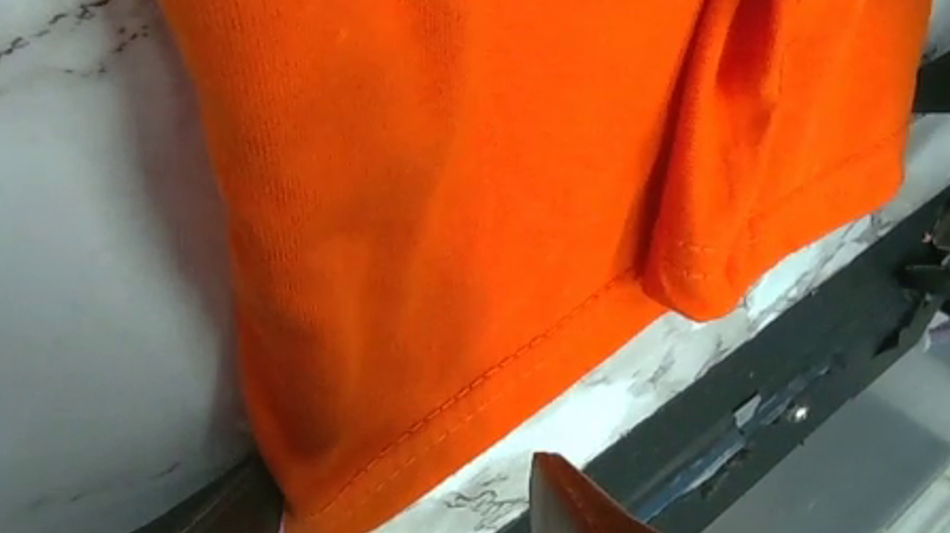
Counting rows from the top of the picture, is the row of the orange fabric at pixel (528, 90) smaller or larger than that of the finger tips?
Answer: The row number is smaller for the orange fabric at pixel (528, 90).
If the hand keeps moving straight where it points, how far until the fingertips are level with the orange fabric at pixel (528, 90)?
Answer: It's 1.2 inches.
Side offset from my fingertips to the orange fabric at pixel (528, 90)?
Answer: Approximately 0.9 inches right.
